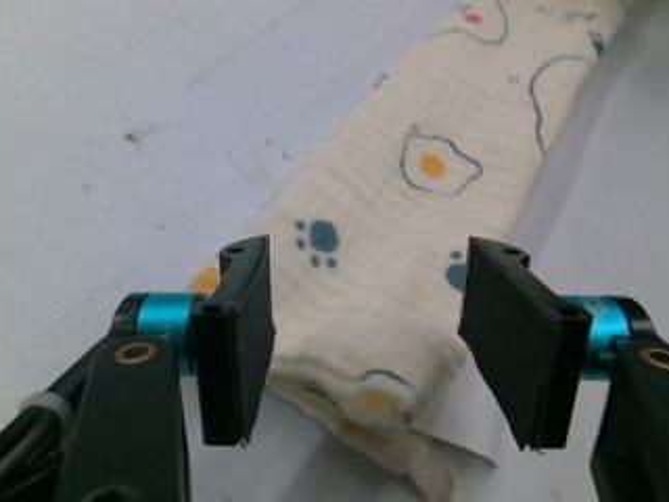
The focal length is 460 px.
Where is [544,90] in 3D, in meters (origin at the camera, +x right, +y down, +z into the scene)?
(0.093, -0.071, 0.201)

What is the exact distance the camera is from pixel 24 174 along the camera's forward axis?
157mm

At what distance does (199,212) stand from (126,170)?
0.03m

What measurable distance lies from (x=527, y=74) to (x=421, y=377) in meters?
0.16

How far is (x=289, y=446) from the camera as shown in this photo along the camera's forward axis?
0.12 meters

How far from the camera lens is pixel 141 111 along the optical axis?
180mm

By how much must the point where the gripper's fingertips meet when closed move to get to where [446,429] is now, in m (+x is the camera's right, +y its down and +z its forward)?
(0.026, 0.045, 0.020)

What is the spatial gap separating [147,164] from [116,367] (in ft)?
0.40

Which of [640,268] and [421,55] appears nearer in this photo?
[640,268]

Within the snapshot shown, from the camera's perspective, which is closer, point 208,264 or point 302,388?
point 302,388

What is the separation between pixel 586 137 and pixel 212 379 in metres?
0.21

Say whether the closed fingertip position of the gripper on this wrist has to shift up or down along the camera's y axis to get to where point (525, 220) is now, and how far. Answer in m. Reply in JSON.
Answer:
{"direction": "up", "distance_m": 0.019}

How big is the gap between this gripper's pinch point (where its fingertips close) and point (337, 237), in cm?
2.0

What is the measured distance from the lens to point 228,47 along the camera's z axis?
208 millimetres

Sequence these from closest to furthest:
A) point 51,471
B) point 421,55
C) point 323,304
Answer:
point 51,471
point 323,304
point 421,55

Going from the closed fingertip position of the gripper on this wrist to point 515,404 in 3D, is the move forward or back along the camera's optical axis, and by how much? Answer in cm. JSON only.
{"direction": "back", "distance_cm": 3.6}

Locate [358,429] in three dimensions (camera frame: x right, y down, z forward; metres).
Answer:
(0.007, 0.050, 0.126)

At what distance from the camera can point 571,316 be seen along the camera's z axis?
69mm

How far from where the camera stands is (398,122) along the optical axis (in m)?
0.17

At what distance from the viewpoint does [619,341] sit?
0.234 feet

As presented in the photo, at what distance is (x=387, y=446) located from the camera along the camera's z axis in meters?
0.12

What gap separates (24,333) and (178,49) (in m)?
0.14

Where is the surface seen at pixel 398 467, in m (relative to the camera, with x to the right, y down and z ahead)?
(0.017, 0.059, 0.124)

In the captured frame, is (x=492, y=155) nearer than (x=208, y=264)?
No

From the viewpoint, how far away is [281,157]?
0.18m

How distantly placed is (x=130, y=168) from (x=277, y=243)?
78 mm

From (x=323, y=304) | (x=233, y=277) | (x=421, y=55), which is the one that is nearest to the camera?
(x=233, y=277)
